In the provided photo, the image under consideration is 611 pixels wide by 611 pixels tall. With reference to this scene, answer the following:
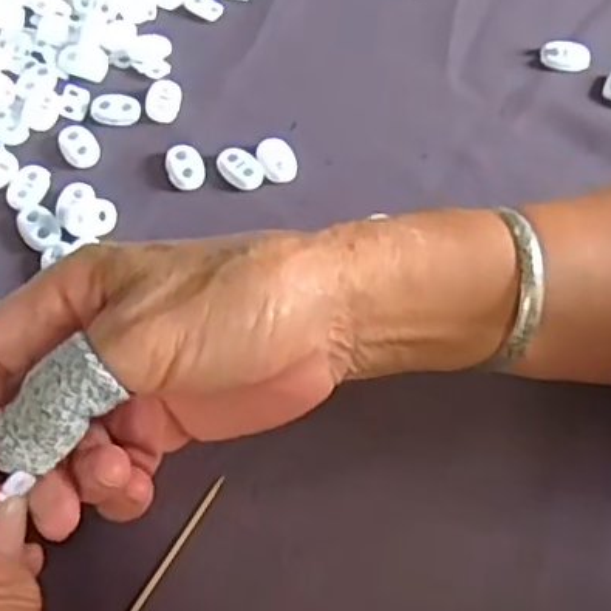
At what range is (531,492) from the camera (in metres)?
0.316

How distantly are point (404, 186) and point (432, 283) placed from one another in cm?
12.2

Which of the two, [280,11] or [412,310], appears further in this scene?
[280,11]

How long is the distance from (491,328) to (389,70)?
0.179m

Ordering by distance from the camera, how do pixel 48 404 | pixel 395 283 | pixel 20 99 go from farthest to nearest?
1. pixel 20 99
2. pixel 395 283
3. pixel 48 404

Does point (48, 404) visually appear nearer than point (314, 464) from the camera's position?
Yes

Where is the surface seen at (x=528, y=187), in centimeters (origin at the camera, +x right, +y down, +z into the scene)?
(9.6, -5.2, 39.8)

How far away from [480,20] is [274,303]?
0.830ft

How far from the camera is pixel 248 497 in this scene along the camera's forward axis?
12.31 inches

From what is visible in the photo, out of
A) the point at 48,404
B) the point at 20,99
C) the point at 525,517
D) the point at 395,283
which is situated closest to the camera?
the point at 48,404

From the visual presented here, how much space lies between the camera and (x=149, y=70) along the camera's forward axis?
1.354 ft

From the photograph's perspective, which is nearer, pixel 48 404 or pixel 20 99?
pixel 48 404

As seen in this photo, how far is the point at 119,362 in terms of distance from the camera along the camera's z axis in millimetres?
251

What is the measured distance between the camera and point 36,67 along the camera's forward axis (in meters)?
0.404

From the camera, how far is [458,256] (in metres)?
0.286

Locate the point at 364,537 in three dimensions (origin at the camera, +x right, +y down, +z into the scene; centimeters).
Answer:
(1.9, 7.8, 31.0)

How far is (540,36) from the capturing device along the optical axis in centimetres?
44.3

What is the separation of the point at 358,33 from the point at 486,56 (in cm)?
6.3

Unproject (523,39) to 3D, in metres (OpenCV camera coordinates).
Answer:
(0.106, -0.130, 0.442)

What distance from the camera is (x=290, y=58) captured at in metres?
0.427

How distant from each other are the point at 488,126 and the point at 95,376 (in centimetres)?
24.0

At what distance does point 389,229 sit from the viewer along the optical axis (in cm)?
28.6
